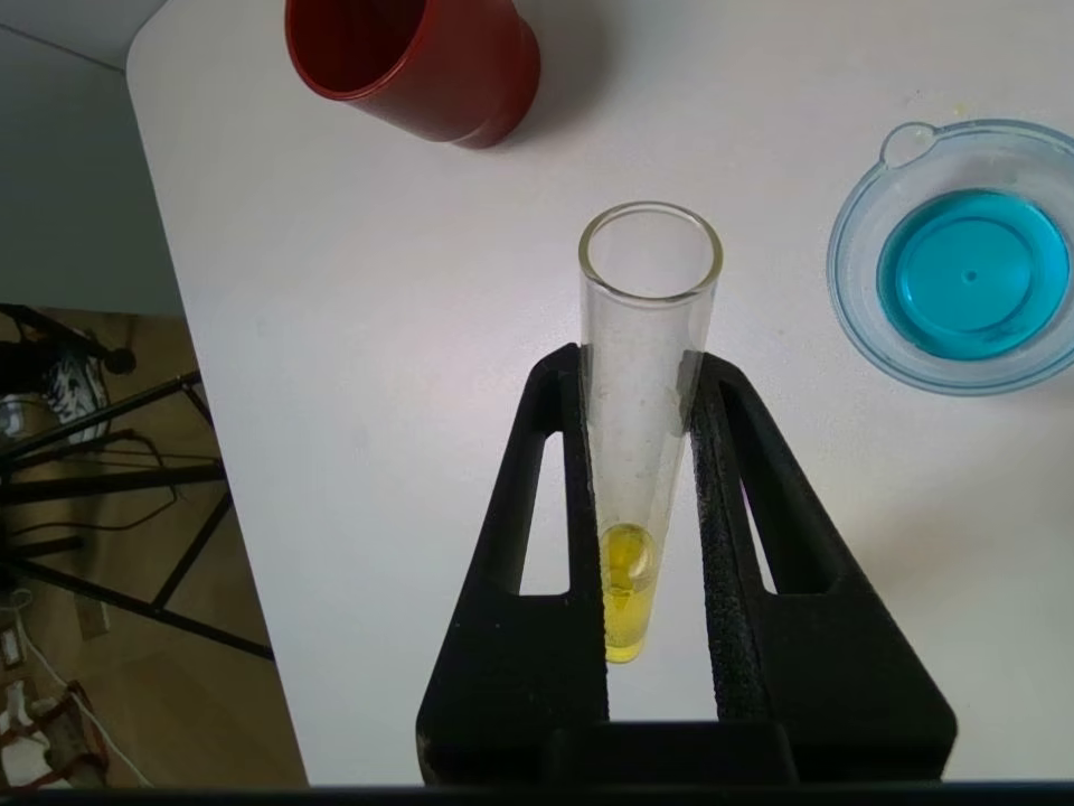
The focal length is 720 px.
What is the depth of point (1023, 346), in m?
0.258
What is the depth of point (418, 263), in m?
0.391
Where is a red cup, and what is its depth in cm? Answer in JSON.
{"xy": [429, 63], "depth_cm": 28.4}
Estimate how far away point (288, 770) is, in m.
1.557
